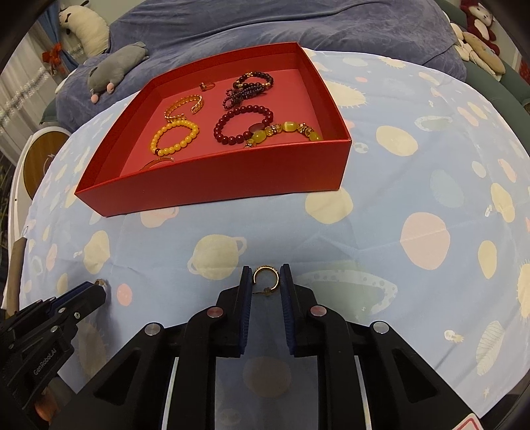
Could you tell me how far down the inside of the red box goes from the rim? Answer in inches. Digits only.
1.9
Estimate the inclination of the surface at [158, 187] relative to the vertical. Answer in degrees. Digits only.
1
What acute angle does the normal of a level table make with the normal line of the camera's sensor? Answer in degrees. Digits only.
30
